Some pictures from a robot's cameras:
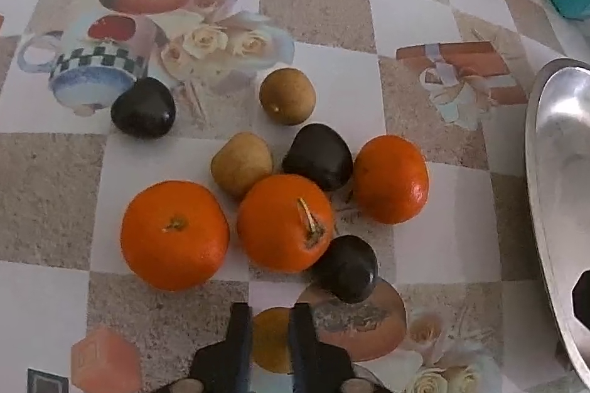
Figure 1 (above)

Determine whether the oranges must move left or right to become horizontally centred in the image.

right

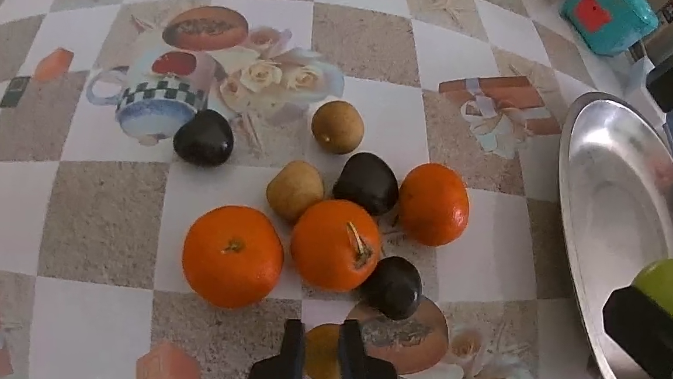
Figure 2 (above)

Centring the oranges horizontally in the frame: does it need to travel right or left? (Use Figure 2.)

right

